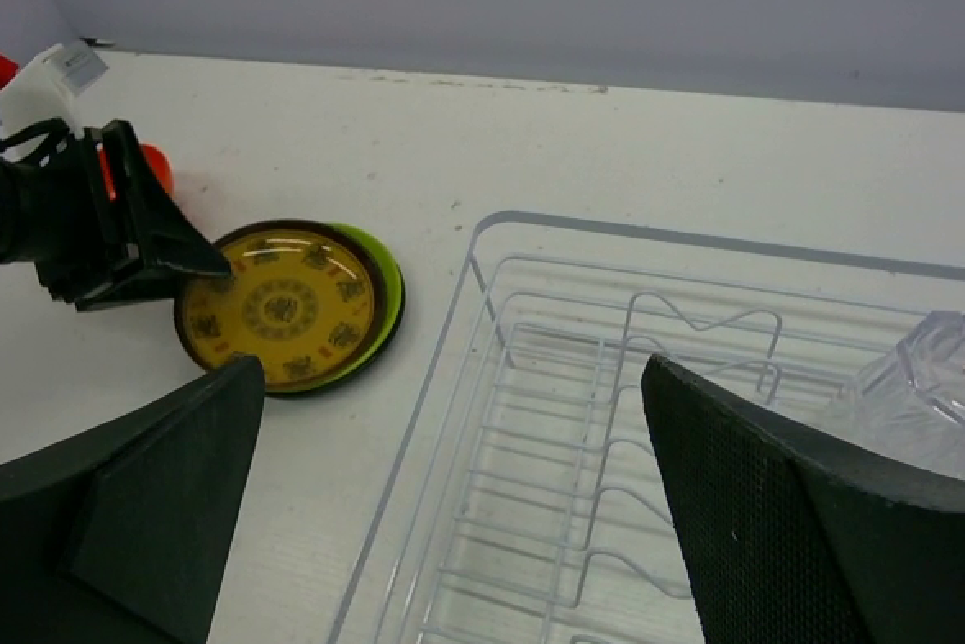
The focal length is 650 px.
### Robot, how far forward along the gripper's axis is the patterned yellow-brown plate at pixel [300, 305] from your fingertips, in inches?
8.5 in

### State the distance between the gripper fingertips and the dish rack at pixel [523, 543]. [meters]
0.266 m

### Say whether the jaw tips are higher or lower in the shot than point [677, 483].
higher

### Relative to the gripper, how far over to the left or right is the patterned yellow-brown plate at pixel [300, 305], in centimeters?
left: 11.4 cm

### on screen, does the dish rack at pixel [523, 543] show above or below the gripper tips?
below

